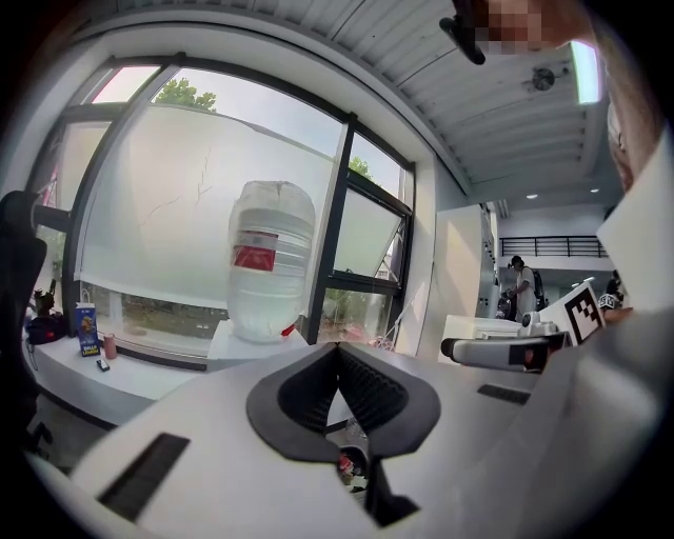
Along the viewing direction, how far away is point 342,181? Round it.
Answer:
Somewhere near 110 centimeters.
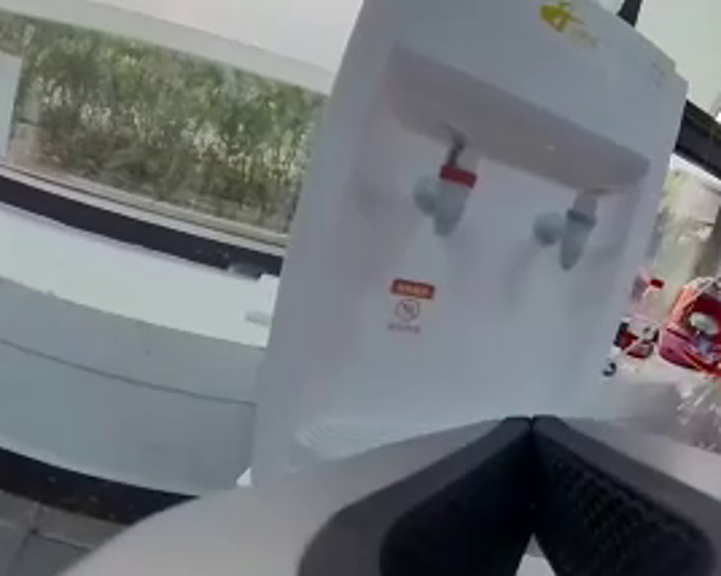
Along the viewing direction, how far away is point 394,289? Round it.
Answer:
Somewhere near 33 centimeters.
